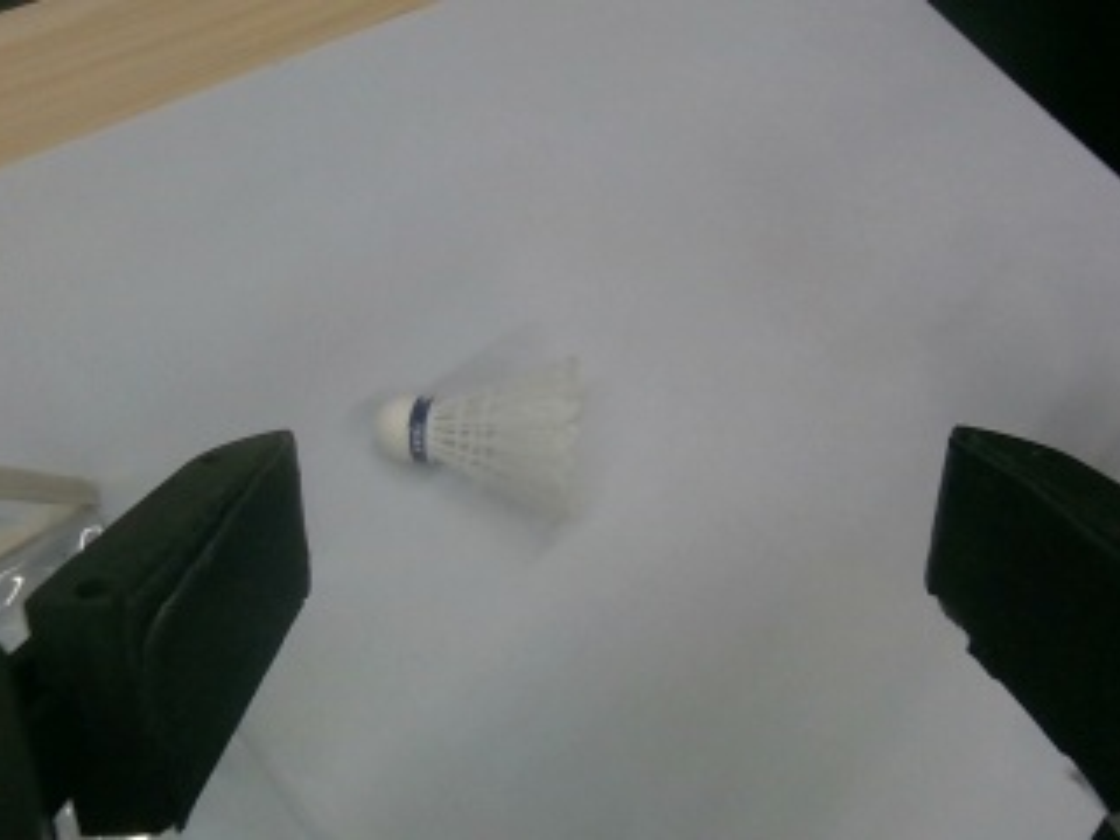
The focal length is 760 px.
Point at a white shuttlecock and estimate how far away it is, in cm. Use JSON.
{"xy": [498, 432], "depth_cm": 27.7}
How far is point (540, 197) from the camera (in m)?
0.374
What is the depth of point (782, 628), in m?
0.320
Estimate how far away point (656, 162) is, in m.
0.400
